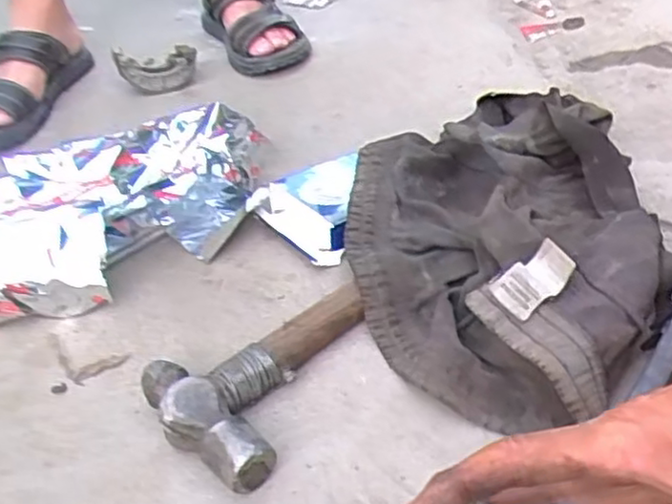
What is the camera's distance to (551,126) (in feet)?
2.23

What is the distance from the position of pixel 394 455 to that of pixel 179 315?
23.3 centimetres

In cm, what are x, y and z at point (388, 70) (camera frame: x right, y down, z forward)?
(6.9, -24.1, 93.5)

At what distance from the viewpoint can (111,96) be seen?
38.00 inches

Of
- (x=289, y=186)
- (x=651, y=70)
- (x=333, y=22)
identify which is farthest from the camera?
(x=333, y=22)

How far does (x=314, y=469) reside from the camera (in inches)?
18.77

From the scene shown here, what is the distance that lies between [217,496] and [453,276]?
25.2 cm

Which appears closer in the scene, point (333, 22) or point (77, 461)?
point (77, 461)

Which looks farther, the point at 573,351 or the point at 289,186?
the point at 289,186

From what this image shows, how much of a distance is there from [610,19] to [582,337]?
694 mm

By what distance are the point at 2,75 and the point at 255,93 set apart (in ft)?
1.02

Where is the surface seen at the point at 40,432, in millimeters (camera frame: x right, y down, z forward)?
(-217, 133, 519)

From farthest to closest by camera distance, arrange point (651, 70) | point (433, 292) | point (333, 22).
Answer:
point (333, 22), point (651, 70), point (433, 292)

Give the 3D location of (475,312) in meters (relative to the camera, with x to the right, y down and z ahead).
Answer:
(0.104, 0.045, 0.524)

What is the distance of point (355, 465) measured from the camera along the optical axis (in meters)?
0.48

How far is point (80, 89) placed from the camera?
0.96 metres

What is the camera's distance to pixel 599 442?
0.28 m

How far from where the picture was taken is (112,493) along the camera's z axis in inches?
18.71

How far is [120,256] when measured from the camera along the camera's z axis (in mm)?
662

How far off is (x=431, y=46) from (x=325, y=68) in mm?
159

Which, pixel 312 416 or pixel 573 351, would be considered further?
pixel 312 416

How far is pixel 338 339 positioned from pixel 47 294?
0.25 meters

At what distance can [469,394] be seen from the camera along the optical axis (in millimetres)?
499
